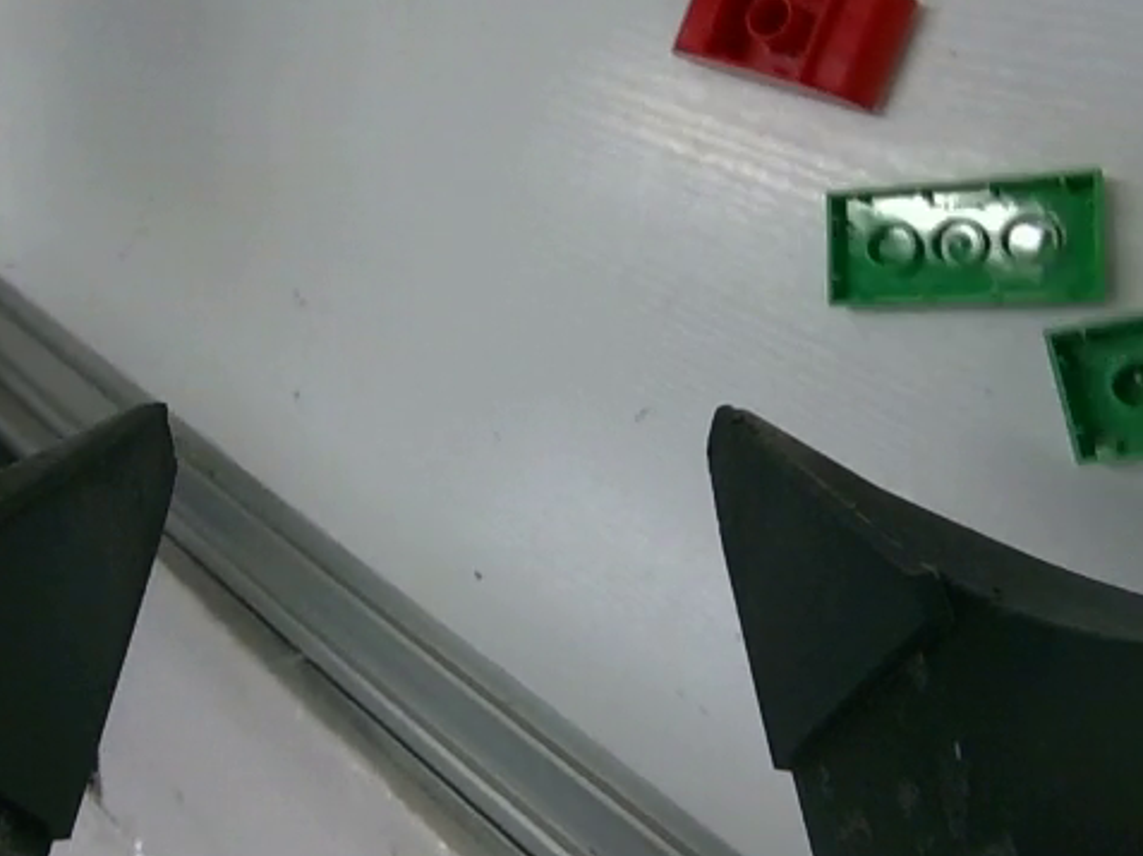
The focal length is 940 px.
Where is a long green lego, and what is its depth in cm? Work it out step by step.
Position in the image: (962, 243)
Edges: (965, 182), (968, 304)
Size in the image = sqrt((968 - 965)**2 + (304 - 182)**2) = 122 px
Real size ~ 3.1 cm
Distance from the camera = focal length * real size / size in the image = 940 * 3.1 / 122 = 23.9 cm
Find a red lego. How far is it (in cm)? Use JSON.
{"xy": [823, 29], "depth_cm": 24.7}
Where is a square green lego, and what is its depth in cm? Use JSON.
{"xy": [1137, 377], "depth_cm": 21.0}
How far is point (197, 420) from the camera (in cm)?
44.0
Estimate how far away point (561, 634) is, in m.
0.32
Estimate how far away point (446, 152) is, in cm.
35.0
